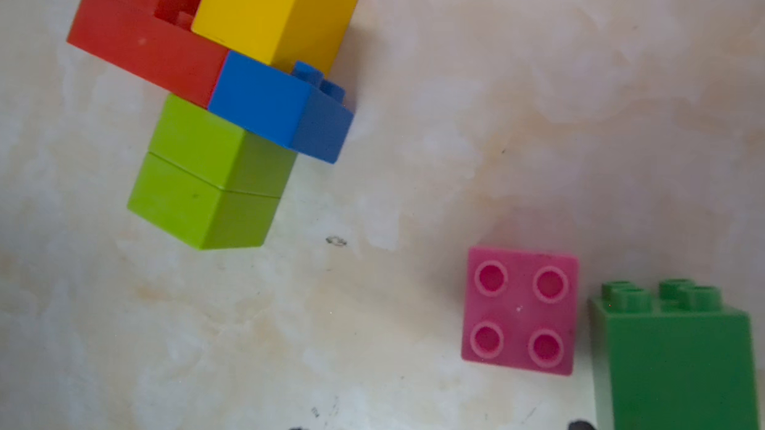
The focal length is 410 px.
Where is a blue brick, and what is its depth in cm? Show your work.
Pixel: (290, 109)
Edges: (269, 140), (299, 62)
Span in the image = √((299 − 269)² + (140 − 62)²) = 84 px
True span ≈ 2.4 cm
Distance = focal length × true span ÷ span in the image = 410 × 2.4 ÷ 84 = 11.7 cm
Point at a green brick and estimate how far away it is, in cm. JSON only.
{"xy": [673, 348], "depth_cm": 10.0}
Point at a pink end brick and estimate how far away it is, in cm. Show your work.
Pixel: (521, 286)
Edges: (464, 305), (576, 315)
Span in the image = √((576 − 464)² + (315 − 305)²) = 112 px
True span ≈ 3.1 cm
Distance = focal length × true span ÷ span in the image = 410 × 3.1 ÷ 112 = 11.3 cm
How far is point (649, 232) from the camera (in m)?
0.131
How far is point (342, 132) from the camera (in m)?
0.150
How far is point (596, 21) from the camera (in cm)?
13.7
